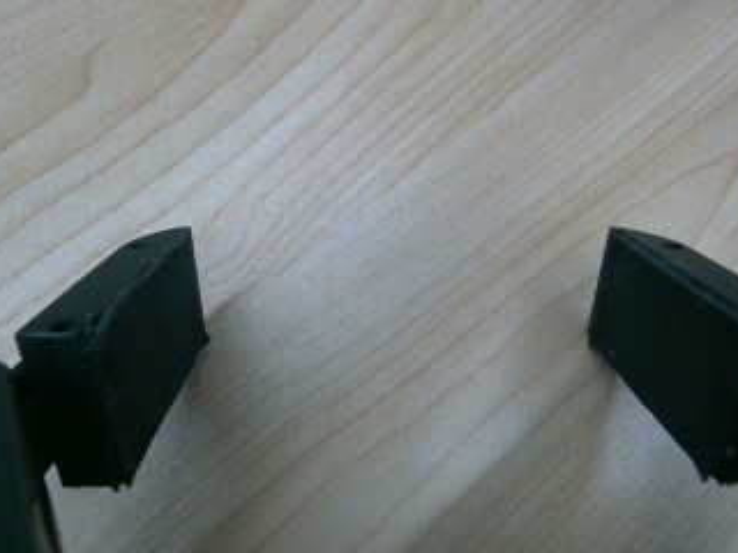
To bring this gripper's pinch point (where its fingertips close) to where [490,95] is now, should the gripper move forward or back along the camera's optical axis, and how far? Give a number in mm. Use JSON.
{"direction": "forward", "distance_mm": 18}

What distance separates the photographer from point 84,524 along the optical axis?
8.7cm

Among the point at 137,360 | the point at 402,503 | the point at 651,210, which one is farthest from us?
the point at 651,210

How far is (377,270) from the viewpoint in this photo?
0.107 m

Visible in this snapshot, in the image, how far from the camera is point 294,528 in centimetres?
8.8

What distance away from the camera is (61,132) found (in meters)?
0.120

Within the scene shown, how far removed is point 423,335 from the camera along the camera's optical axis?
0.102 m

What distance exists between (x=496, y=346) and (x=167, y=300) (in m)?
0.063

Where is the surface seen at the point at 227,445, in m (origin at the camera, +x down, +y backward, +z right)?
(0.032, -0.094, -0.027)

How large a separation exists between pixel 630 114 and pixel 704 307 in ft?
0.262

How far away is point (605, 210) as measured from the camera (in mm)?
113

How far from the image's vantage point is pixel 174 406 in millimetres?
95

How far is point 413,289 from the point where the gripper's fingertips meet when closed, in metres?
0.009

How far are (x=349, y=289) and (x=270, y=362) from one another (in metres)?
0.022

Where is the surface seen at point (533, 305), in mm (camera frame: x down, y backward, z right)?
(6, -105, 34)

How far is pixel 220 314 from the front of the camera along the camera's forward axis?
103 millimetres

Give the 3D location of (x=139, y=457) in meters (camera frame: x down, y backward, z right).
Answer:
(0.023, -0.064, -0.030)

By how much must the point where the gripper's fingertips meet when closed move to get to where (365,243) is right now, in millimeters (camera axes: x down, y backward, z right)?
(-3, -2, -5)

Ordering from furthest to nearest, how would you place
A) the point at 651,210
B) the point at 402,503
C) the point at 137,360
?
the point at 651,210
the point at 402,503
the point at 137,360

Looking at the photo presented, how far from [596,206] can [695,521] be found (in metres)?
0.065

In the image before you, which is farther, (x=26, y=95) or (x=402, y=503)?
(x=26, y=95)

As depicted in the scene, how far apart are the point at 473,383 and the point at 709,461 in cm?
4.3

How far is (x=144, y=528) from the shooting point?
8.8 centimetres

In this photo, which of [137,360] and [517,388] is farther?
[517,388]

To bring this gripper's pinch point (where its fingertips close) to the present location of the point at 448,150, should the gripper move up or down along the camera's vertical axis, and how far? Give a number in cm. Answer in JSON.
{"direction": "up", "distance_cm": 2.5}

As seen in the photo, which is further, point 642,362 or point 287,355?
point 287,355
